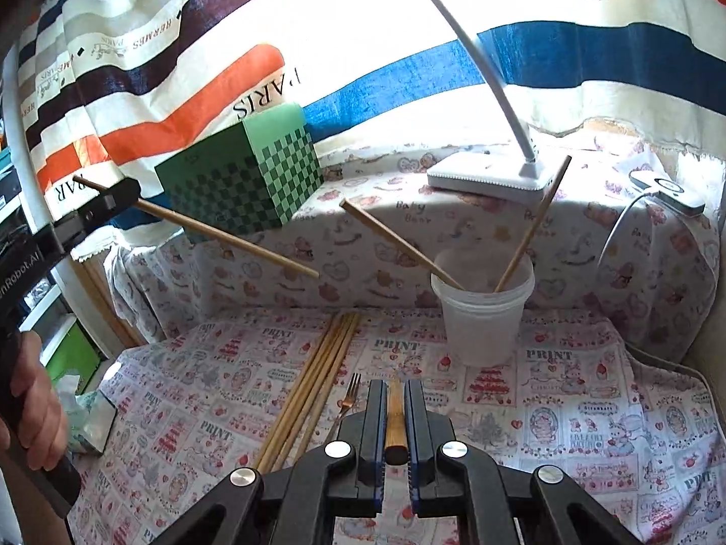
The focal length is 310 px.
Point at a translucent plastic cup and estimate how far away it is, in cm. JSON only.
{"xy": [483, 321], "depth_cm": 26.7}
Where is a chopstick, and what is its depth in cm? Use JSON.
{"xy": [561, 171], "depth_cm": 24.2}
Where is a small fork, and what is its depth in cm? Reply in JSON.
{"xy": [348, 401], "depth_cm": 30.9}
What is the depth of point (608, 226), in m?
0.262
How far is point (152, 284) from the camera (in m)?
0.492
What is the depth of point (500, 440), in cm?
24.8
